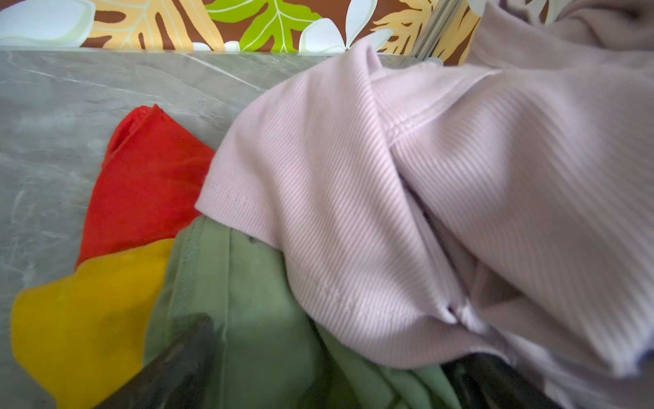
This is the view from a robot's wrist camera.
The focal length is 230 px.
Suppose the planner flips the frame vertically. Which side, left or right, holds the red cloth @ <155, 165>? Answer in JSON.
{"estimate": "left"}
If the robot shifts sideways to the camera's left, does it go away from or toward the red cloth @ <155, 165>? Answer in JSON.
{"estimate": "toward"}
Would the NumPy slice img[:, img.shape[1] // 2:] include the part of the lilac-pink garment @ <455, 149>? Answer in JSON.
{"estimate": "yes"}
